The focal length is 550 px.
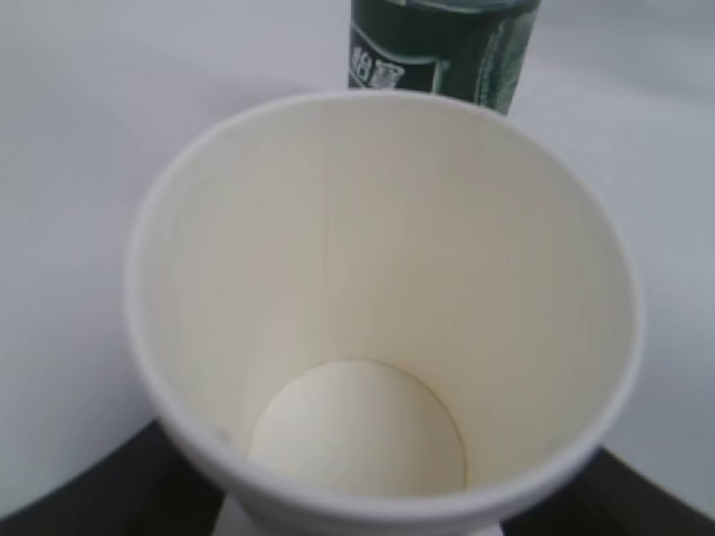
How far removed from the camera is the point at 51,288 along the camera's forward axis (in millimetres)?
172

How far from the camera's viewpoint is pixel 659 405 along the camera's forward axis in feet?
0.507

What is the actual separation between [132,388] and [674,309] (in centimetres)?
16.8

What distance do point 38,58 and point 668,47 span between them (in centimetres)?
34.4

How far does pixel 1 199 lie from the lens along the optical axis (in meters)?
0.201

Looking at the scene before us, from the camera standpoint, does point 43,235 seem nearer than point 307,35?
Yes

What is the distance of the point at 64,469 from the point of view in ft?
0.442

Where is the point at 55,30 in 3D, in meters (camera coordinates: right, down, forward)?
(-0.162, -0.118, 0.298)

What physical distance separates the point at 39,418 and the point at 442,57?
0.150 metres

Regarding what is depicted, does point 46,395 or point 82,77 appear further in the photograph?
point 82,77

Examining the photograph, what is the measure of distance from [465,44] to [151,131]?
14.0 cm

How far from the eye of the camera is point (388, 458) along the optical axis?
0.460 feet

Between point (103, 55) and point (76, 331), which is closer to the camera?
point (76, 331)

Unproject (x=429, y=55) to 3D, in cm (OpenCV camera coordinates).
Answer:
(2.2, -5.9, 16.7)

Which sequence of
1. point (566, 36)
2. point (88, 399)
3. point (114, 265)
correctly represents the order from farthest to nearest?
point (566, 36), point (114, 265), point (88, 399)

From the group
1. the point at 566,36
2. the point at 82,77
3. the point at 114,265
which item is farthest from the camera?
the point at 566,36

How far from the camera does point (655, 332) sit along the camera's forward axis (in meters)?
0.174

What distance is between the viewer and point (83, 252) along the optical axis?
0.184 metres

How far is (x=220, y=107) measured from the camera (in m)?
0.252

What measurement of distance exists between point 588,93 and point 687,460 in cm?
19.5

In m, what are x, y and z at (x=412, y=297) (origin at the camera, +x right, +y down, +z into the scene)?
(0.014, 0.012, 0.134)

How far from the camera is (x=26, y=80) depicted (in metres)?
0.260

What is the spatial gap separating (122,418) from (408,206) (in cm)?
9.4
